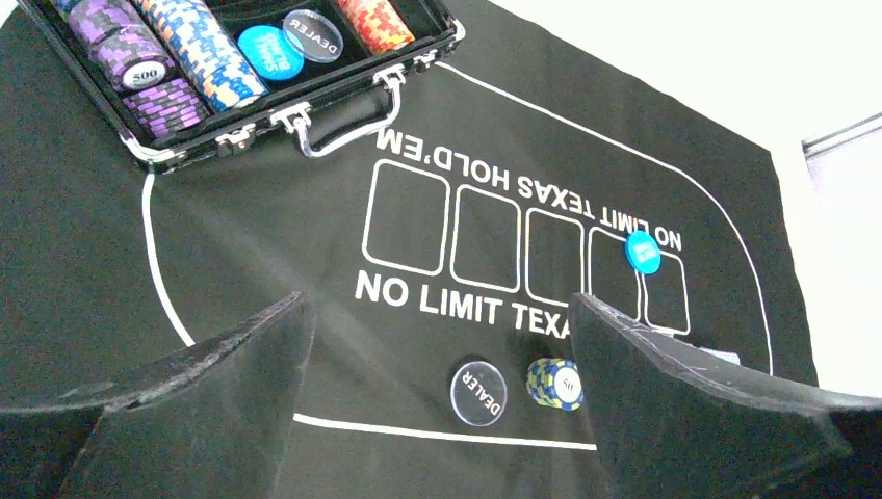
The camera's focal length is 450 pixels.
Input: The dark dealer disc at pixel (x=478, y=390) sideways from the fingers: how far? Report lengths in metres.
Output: 0.031 metres right.
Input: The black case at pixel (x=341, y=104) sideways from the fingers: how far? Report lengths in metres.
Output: 0.082 metres left.
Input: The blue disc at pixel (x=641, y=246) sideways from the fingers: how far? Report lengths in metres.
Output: 0.223 metres right.
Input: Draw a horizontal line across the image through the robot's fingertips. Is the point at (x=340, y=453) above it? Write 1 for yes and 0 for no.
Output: 0.
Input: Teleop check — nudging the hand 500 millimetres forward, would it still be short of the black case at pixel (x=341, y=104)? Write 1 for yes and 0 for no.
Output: 0
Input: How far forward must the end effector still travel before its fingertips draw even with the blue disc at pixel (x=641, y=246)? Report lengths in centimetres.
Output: The blue disc at pixel (x=641, y=246) is 23.7 centimetres ahead.
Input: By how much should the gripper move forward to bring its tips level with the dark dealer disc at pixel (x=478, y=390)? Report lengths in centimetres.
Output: Close to 6.1 centimetres.
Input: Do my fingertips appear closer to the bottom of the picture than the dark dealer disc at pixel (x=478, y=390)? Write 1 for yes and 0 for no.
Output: 0.
